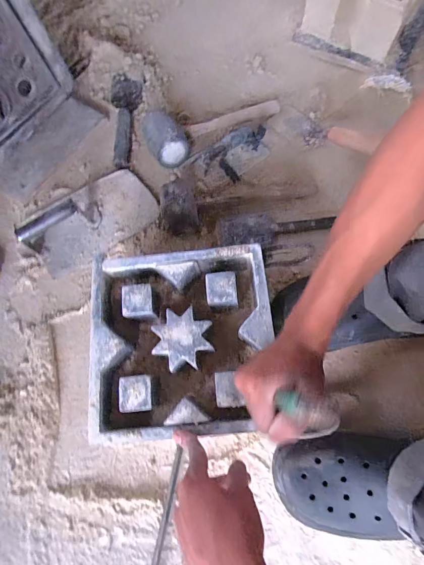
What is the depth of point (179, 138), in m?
0.623
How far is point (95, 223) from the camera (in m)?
0.545
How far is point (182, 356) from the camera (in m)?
0.399
